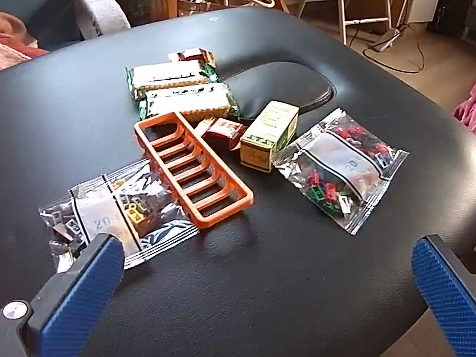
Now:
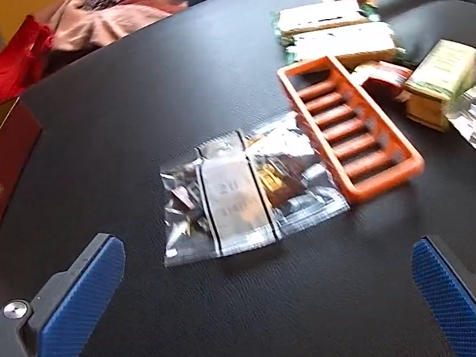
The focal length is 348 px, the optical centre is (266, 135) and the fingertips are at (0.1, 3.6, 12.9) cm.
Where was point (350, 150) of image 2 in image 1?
[196, 189]
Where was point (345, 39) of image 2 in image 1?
[189, 97]
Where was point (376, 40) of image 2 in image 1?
[214, 99]
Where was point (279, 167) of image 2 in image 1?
[141, 205]
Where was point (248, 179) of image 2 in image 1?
[118, 215]
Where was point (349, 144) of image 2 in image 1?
[194, 184]
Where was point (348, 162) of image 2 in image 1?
[195, 199]
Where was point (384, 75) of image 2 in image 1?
[221, 129]
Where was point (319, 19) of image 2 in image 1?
[166, 77]
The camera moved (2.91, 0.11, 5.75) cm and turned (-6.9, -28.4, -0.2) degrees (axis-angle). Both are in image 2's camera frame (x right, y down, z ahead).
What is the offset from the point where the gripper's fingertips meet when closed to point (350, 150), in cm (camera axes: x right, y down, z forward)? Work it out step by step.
Match in image 1: (196, 189)
Lens distortion: too large to triangulate
Depth by eye ≈ 22.7 cm
Right of the camera = (x - centre x) · depth / focal length = (350 - 266) · 22.7 / 348 = 5.5 cm
Down from the camera = (y - centre y) · depth / focal length = (150 - 135) · 22.7 / 348 = 1.0 cm
Offset = (right, down, depth) - fingertips = (5.5, 1.0, 22.7) - (0.1, 3.6, 12.9) = (5.4, -2.6, 9.8) cm
If I closed now, would that point be between the fingertips? no
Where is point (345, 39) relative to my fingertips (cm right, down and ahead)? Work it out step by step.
Match in image 1: (189, 97)
Lens distortion: too large to triangulate
Depth by eye ≈ 30.4 cm
Right of the camera ≈ 7.2 cm
Down from the camera ≈ -8.8 cm
Offset = (right, down, depth) - fingertips = (7.2, -8.8, 30.4) - (0.1, 3.6, 12.9) = (7.1, -12.4, 17.5) cm
If I closed now, would that point be between the fingertips? no
